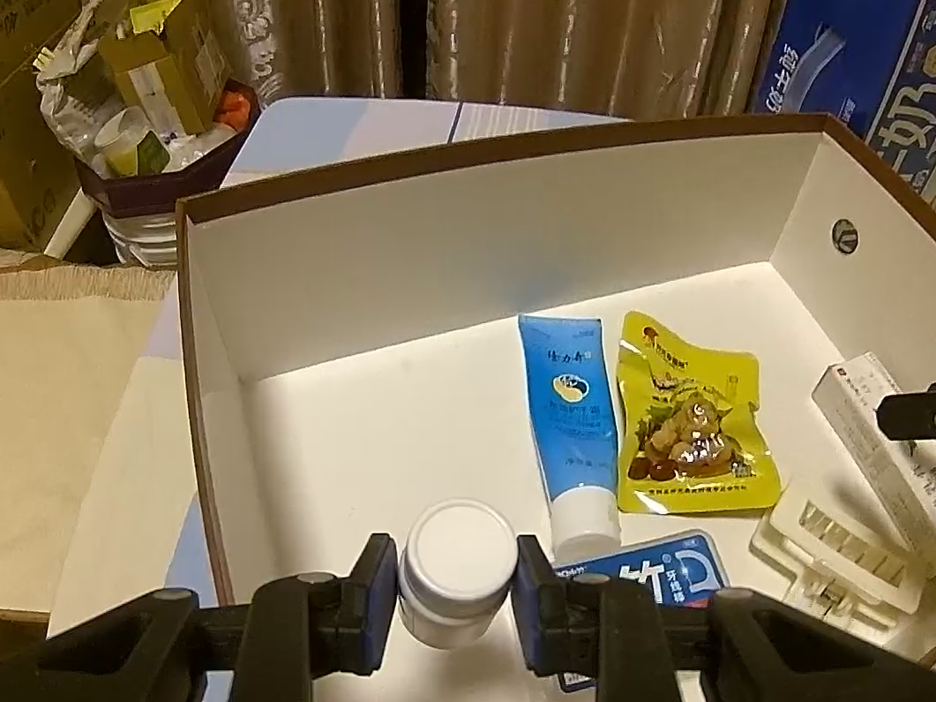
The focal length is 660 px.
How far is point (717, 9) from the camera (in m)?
1.112
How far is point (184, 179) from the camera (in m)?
0.842
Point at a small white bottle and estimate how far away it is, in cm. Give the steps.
Location: (460, 547)
Edges: (401, 552), (506, 593)
Apparent size = sqrt((506 - 401)^2 + (593 - 552)^2) = 113 px
Physical size ≈ 2.3 cm
Distance = focal length * physical size / apparent size = 660 * 2.3 / 113 = 13.4 cm
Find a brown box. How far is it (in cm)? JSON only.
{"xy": [171, 73], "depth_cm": 76.7}
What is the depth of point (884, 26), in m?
0.250
